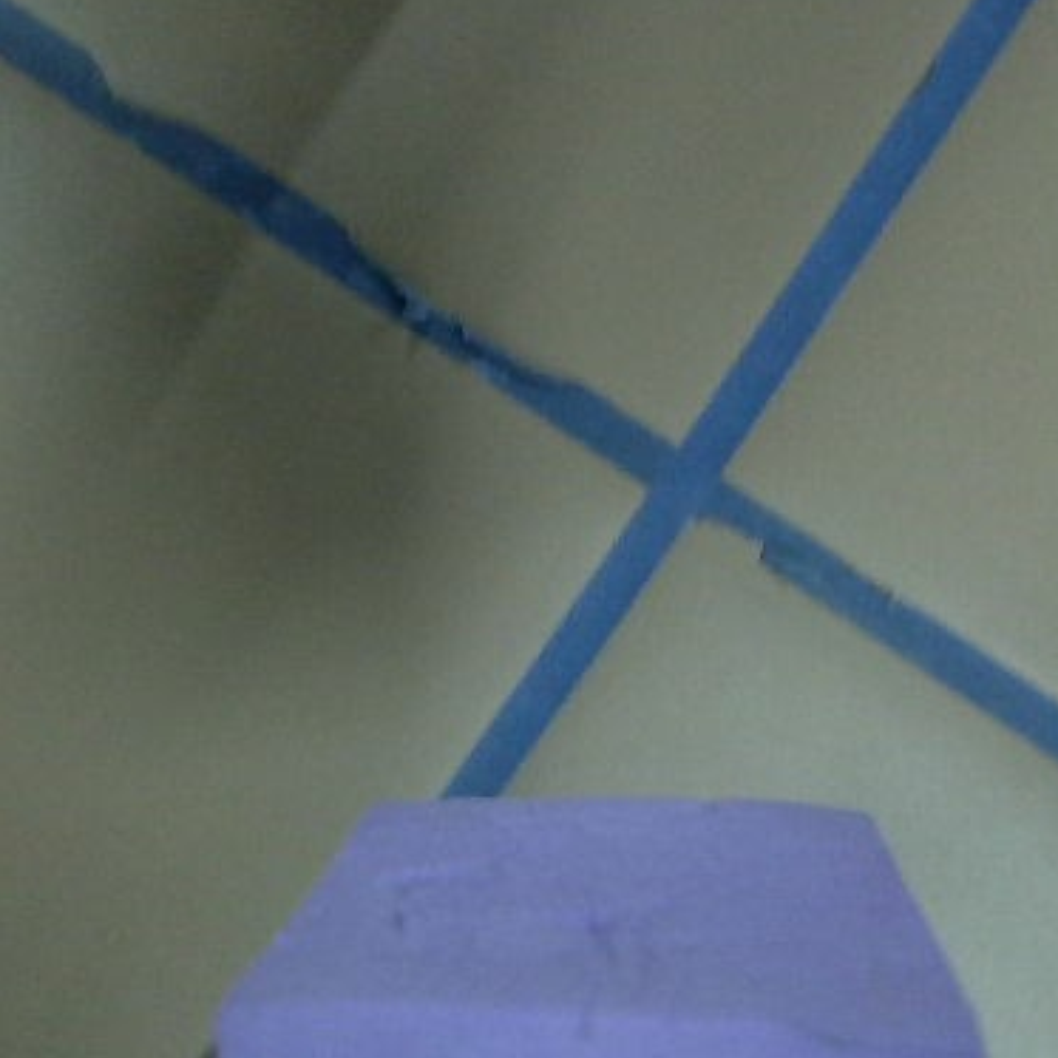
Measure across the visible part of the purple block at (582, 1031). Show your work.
Actual size: about 6.4 cm
Edge pixels: (219, 1031), (977, 1031)
Apparent size = 977 - 219 = 758 px
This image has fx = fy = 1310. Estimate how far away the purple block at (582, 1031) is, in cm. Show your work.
Distance from the camera = focal length * actual size / apparent size = 1310 * 6.4 / 758 = 11.1 cm
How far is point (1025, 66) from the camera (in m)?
0.249
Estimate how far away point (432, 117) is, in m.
0.248
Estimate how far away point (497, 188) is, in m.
0.250
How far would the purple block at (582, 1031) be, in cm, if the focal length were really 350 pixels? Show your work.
Distance from the camera = focal length * actual size / apparent size = 350 * 6.4 / 758 = 3.0 cm
